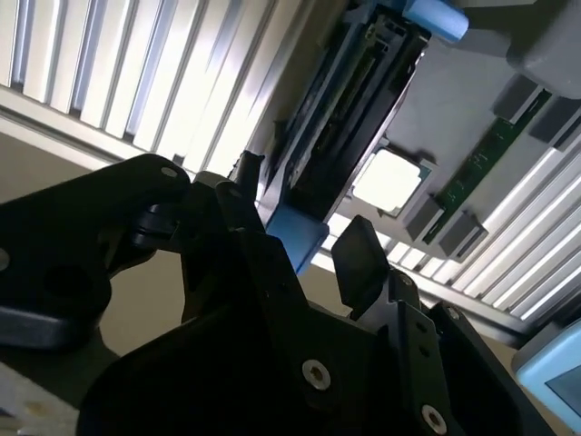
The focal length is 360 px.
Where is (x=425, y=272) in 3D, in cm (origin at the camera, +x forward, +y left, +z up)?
(34.4, -12.9, -5.0)

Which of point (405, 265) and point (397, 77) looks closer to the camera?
point (397, 77)

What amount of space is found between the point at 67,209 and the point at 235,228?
38mm

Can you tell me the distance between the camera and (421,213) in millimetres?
292

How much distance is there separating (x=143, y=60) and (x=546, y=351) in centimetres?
43.8

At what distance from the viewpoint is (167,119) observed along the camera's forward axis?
26.7 centimetres

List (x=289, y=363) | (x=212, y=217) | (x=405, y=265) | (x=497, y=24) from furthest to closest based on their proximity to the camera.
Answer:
(x=405, y=265)
(x=497, y=24)
(x=212, y=217)
(x=289, y=363)

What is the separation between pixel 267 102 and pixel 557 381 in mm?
399

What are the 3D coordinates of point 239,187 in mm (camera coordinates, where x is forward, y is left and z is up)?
(115, 17, 11)

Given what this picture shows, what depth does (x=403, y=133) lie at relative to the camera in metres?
0.266

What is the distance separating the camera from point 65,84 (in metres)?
0.254

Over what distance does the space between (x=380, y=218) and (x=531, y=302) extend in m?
0.203

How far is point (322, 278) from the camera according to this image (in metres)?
0.350

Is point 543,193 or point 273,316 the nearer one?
point 273,316

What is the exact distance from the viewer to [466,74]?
0.809 feet

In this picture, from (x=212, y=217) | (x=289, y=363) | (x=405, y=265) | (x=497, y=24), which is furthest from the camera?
(x=405, y=265)

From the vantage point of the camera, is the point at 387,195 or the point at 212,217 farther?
the point at 387,195

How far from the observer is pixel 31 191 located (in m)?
0.298

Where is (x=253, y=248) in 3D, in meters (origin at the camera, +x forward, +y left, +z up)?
(0.085, 0.009, -0.006)

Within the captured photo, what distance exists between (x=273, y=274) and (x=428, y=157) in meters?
0.233

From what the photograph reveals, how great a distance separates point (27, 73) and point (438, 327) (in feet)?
0.992

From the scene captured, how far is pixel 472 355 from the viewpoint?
9.4 cm

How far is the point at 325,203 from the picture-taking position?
12.9cm
